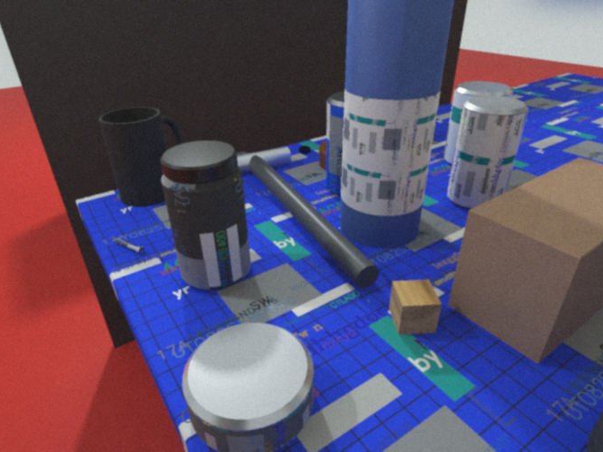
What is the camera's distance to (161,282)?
15.68 inches

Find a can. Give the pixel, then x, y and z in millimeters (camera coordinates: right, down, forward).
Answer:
[249,388], at (-32, 100, 254)

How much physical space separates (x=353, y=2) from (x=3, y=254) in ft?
5.44

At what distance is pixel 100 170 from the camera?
0.90 metres

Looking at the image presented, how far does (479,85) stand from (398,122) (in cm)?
28.7

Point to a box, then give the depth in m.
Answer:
[556, 251], 0.272 m

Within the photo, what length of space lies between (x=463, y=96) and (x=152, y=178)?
42.5 cm

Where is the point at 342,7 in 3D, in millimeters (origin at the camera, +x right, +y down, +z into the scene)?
(104, -560, 1072)

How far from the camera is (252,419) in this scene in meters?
0.24

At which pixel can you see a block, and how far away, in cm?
(415,307), 32.4 cm

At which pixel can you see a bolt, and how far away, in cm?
(130, 246), 44.1 cm

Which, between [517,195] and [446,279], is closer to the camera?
[517,195]

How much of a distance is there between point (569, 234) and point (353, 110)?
0.20 meters

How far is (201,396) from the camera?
0.818ft

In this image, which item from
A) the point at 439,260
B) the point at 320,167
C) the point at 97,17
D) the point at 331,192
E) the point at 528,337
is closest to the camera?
the point at 528,337

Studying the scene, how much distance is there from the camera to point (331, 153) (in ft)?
1.72

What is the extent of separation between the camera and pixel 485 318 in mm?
337

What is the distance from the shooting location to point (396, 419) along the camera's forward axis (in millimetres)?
275

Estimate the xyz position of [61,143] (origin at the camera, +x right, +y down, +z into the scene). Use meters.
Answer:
(-0.488, -0.169, 0.833)

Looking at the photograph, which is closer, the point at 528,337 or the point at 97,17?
the point at 528,337

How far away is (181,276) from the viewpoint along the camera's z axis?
39.5cm
